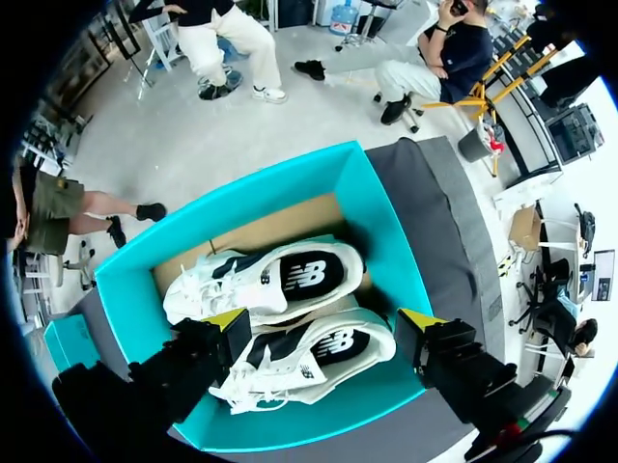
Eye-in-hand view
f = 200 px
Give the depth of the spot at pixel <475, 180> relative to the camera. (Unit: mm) 1296 millimeters
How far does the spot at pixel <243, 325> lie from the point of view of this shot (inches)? 3.8 inches
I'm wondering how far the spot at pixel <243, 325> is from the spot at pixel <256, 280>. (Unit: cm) 9.4 centimeters
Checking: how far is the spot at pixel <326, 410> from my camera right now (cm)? 18.3 centimeters
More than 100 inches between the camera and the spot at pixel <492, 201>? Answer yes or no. No
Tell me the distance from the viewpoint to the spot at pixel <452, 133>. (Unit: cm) 131.8 centimeters
